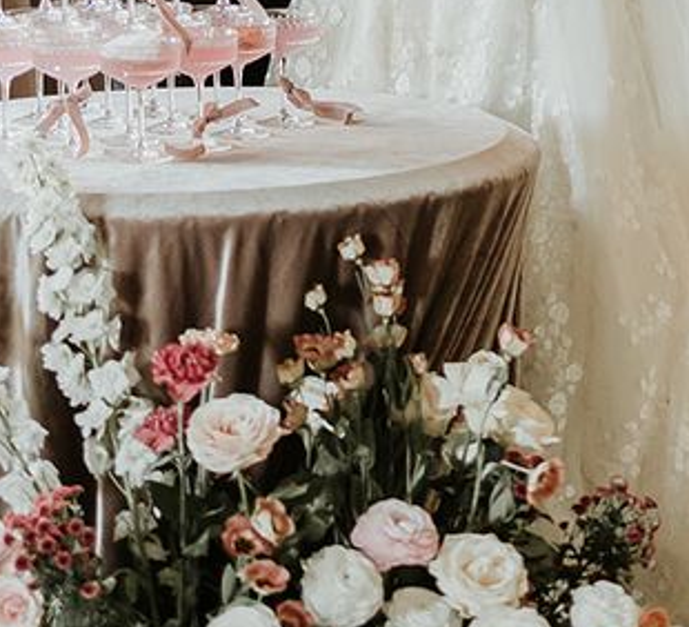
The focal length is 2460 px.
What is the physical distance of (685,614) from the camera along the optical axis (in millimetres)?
3403

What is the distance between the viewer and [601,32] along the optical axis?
11.3ft

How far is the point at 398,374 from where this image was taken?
2725 millimetres

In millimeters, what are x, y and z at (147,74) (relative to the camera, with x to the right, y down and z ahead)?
(-233, -283, 2935)

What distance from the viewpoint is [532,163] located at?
307cm

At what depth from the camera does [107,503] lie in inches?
111

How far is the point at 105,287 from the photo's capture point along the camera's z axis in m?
2.61

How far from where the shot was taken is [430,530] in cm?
254

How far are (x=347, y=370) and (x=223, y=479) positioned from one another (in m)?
0.20

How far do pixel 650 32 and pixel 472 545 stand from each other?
1.27 meters

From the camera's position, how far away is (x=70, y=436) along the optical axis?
2847 mm

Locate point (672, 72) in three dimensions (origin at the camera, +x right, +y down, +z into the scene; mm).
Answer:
(475, -350, 3553)

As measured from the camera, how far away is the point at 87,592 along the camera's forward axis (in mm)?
2562

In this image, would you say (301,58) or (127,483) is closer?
(127,483)

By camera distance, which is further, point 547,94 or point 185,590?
point 547,94

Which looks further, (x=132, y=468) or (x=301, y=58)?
(x=301, y=58)

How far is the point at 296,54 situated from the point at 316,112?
1.69ft

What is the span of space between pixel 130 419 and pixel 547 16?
3.72ft

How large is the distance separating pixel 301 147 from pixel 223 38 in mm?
163

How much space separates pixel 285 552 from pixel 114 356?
286 mm

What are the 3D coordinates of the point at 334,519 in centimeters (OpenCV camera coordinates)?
(-1, 22, 265)
